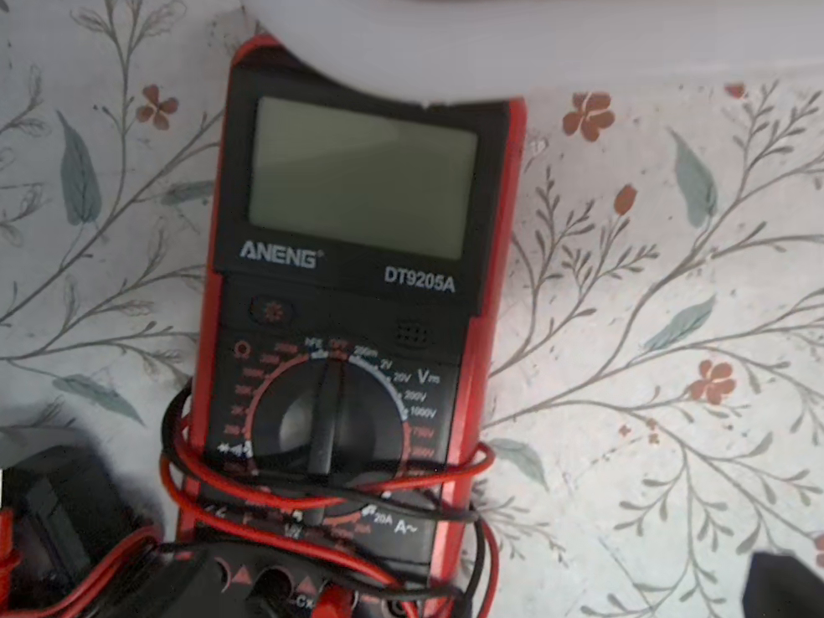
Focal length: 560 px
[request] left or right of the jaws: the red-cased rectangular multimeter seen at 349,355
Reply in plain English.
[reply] The red-cased rectangular multimeter seen at 349,355 is positioned to the gripper's left.
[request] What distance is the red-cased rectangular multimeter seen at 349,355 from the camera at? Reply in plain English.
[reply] The distance from the camera to the red-cased rectangular multimeter seen at 349,355 is 16.3 cm.
